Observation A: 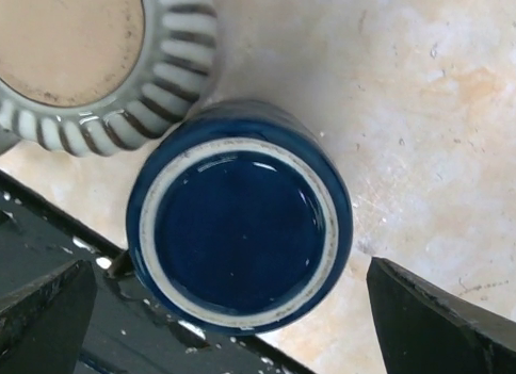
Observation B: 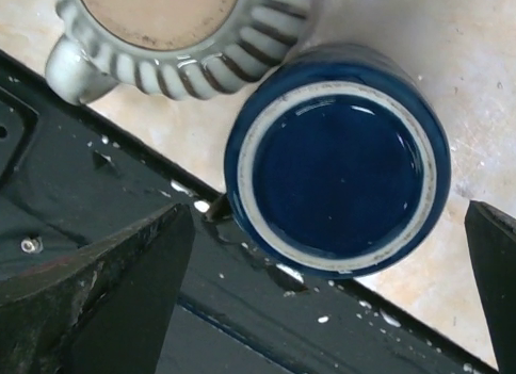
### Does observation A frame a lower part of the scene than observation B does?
no

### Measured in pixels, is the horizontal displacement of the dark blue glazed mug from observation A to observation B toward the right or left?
right

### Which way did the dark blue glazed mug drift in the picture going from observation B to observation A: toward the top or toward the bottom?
toward the bottom

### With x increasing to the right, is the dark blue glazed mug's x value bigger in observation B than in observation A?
yes

